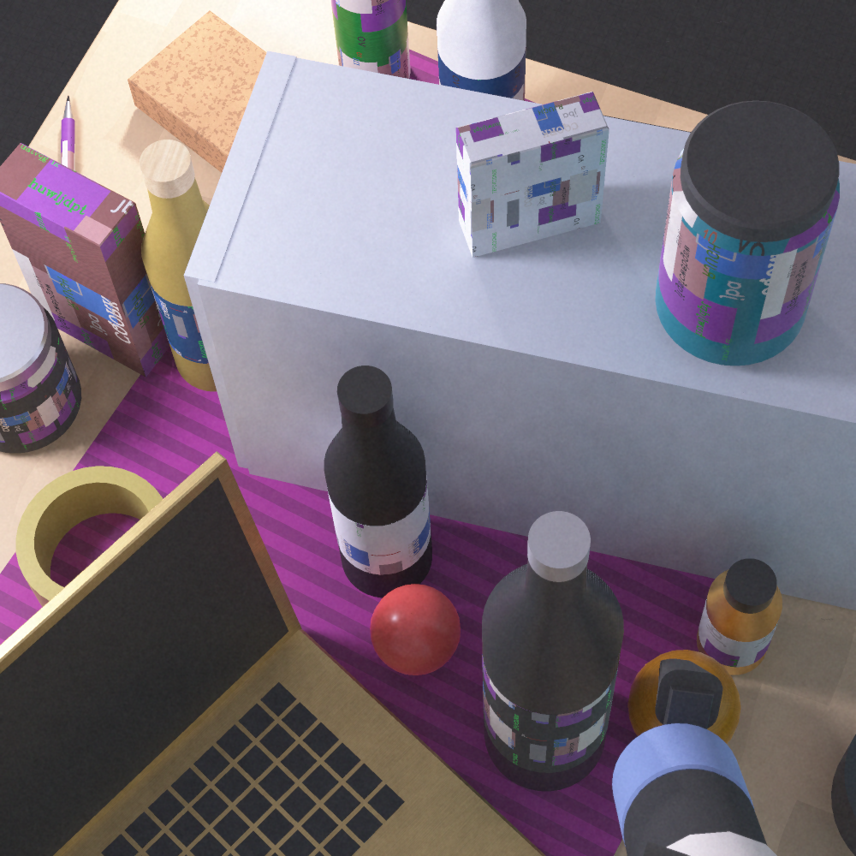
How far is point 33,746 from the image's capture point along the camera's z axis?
1030 mm

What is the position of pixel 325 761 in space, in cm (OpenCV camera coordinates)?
(-6.3, 20.5, 113.9)

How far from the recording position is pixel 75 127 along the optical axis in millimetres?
1381

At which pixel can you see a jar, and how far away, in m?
[746,232], 0.878 m

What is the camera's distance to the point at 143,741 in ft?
3.65

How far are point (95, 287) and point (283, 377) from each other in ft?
0.55

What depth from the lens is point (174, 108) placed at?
1.34 metres

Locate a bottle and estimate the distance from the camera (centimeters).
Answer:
(549, 660), 95.8 centimeters

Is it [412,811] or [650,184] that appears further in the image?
[412,811]

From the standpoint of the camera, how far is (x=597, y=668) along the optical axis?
3.187 feet

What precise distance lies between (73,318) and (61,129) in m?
0.18

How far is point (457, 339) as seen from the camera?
1.01 metres

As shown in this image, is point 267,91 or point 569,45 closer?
point 267,91

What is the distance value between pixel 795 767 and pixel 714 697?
26.8 cm

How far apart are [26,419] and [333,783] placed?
1.033ft

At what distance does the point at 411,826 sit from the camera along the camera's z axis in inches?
44.09

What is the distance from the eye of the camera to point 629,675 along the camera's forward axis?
117.1 cm

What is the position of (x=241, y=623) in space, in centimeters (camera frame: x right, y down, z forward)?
(-11.3, 11.9, 112.2)

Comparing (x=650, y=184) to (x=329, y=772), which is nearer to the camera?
(x=650, y=184)
